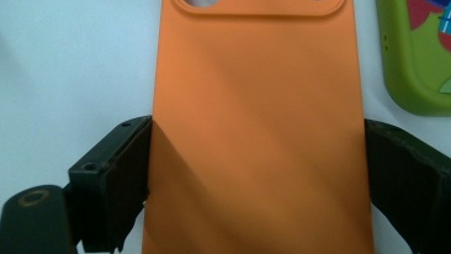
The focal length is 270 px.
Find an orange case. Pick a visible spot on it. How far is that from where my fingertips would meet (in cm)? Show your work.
Where the fingertips would meet: at (250, 127), depth: about 11.2 cm
Orange case: at (259, 191), depth: about 7.9 cm
Forward = object depth - fingertip depth = 7.9 - 11.2 = -3.3 cm
Right of the fingertips: about 0.0 cm
Down from the fingertips: about 1.7 cm
Distance = sqrt(forward^2 + right^2 + down^2) = sqrt((-3.3)^2 + 0.0^2 + 1.7^2) = 3.7 cm
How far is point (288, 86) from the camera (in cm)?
8.6
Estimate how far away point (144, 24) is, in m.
0.12
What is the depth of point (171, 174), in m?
0.08
